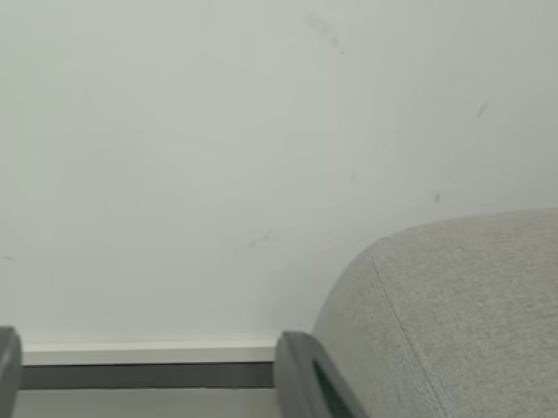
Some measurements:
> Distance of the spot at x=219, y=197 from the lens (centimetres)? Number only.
71.3
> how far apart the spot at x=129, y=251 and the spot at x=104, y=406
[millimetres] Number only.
207
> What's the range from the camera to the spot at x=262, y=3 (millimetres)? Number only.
641
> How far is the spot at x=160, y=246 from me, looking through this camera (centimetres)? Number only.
72.8
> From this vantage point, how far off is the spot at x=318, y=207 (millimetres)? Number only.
727
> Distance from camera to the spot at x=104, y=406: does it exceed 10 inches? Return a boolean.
true
